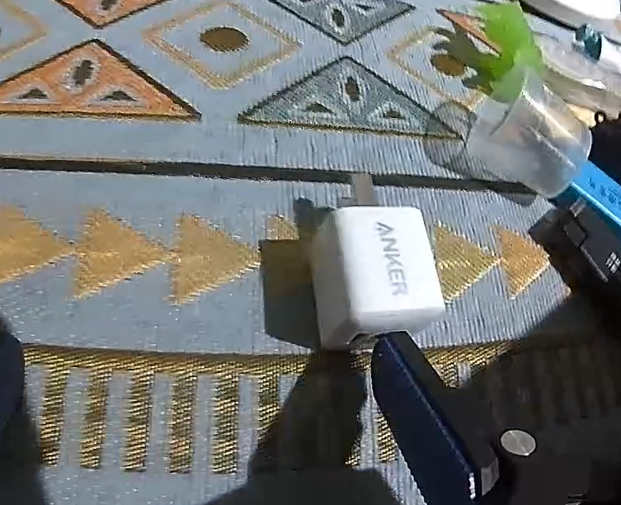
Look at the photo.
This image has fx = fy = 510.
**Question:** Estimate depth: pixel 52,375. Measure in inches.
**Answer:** 4.3

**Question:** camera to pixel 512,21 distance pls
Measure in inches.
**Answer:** 7.5

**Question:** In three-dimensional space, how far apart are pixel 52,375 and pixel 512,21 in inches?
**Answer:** 8.4

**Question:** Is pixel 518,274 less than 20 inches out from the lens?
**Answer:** Yes

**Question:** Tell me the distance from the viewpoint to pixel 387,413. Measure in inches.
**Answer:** 4.5

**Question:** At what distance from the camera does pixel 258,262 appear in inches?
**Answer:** 5.5

